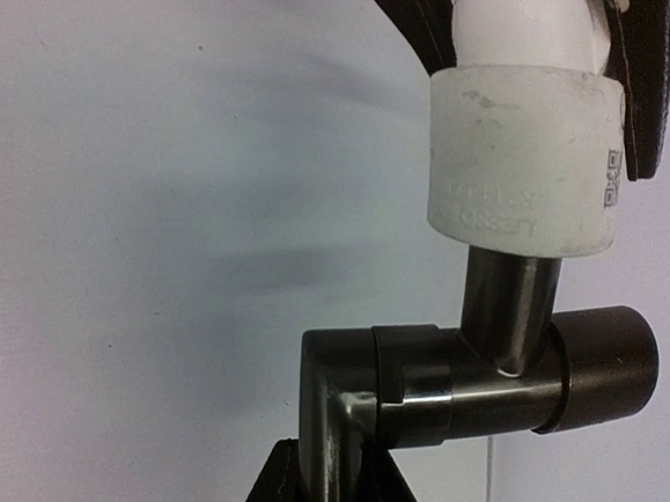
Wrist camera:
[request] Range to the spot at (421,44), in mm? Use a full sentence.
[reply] Relative to the camera, the spot at (421,44) sits at a depth of 78 mm.
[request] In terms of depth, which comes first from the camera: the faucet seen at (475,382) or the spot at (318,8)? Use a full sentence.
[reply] In this photo, of the faucet seen at (475,382) and the spot at (318,8), the one closer to the camera is the faucet seen at (475,382).
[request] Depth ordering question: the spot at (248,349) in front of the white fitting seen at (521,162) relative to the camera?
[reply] No
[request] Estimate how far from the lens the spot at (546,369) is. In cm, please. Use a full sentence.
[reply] The spot at (546,369) lies at roughly 7.3 cm from the camera.
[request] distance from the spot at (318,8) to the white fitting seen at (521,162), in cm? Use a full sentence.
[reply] distance from the spot at (318,8) to the white fitting seen at (521,162) is roughly 37.1 cm
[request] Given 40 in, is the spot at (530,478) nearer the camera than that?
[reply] Yes
